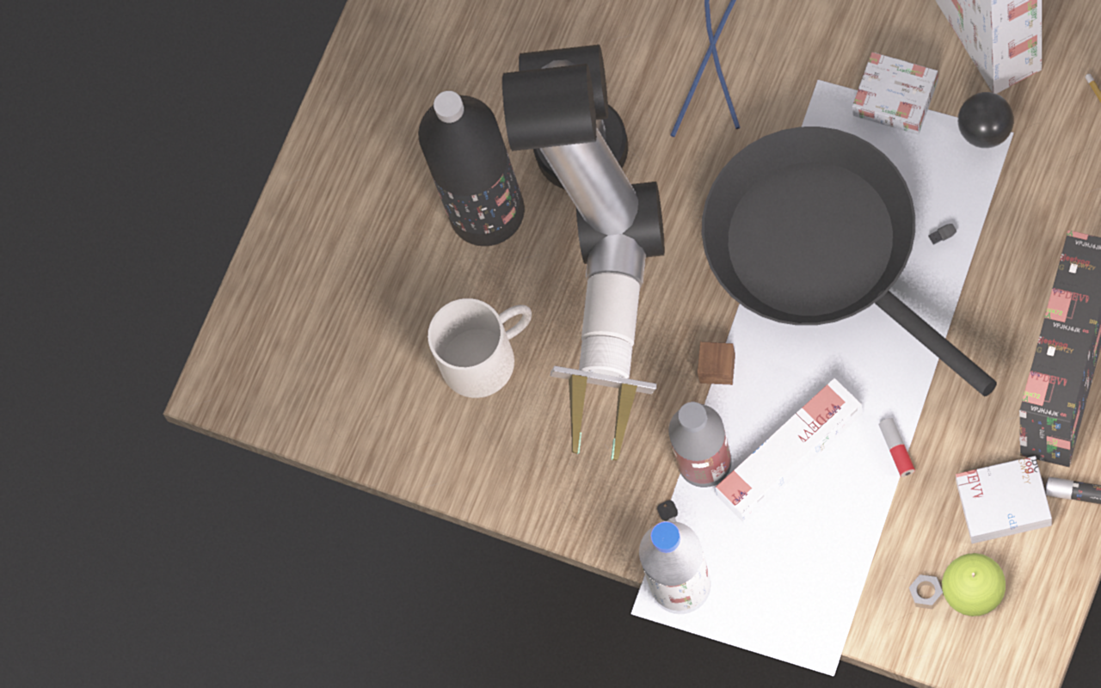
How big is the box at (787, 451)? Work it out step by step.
Actual size ≈ 18.5 cm
Edges: (728, 506), (850, 394)
Apparent size = √((850 - 728)² + (506 - 394)²) = 166 px
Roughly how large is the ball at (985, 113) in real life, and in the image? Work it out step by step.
Actual size ≈ 6.3 cm
Edges: (985, 92), (985, 148)
Apparent size = 148 - 92 = 56 px
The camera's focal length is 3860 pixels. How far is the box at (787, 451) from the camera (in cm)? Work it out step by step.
Depth = focal length · actual size / apparent size = 3860 · 18.5 / 166 = 430.2 cm
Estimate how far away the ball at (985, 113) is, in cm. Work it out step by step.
Depth = focal length · actual size / apparent size = 3860 · 6.3 / 56 = 434.2 cm
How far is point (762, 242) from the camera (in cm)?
436.6
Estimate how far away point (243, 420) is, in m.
4.373
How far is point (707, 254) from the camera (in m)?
4.325
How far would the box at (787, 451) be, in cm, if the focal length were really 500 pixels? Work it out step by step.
Depth = focal length · actual size / apparent size = 500 · 18.5 / 166 = 55.7 cm
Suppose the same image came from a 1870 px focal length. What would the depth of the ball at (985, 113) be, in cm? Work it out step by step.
Depth = focal length · actual size / apparent size = 1870 · 6.3 / 56 = 210.4 cm
